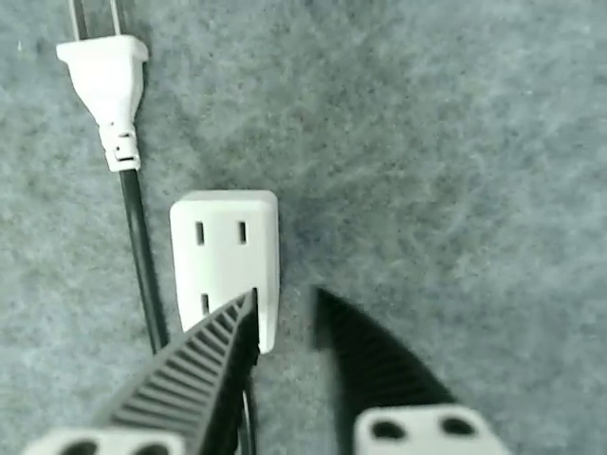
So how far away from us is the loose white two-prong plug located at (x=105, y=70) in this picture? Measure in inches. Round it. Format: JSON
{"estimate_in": 5}
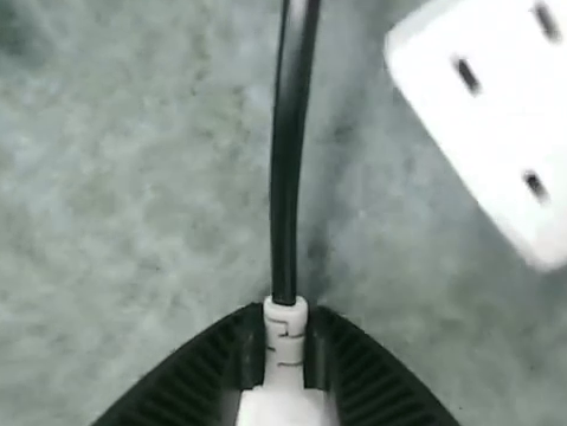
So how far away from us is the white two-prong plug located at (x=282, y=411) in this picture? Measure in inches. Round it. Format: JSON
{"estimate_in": 5}
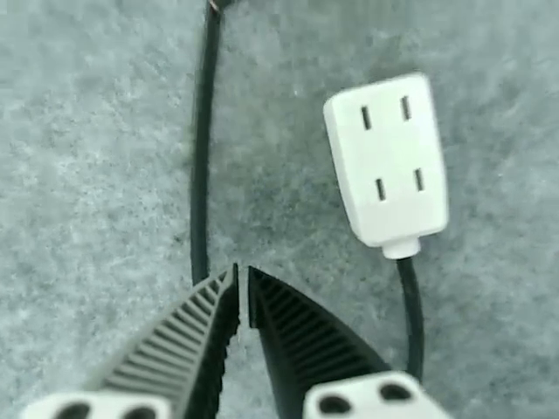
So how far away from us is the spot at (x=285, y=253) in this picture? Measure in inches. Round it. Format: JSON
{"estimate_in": 6}
